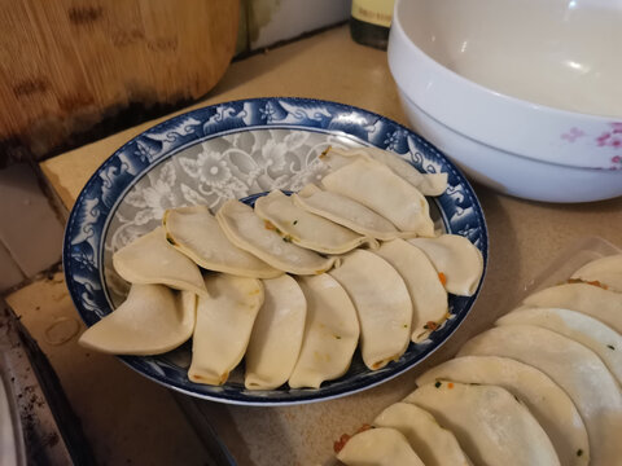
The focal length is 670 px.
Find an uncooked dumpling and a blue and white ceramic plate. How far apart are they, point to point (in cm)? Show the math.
Uncooked dumpling: at (393, 163), depth ≈ 41.2 cm
Blue and white ceramic plate: at (242, 171), depth ≈ 43.9 cm
Offset across the image ≈ 9.5 cm
Depth offset = 43.9 - 41.2 = 2.7 cm
Distance = sqrt(offset across the image^2 + depth offset^2) = sqrt(9.5^2 + 2.7^2) = 9.9 cm
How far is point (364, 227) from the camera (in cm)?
38.0
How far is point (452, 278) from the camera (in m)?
0.350
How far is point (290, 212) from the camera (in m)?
0.387
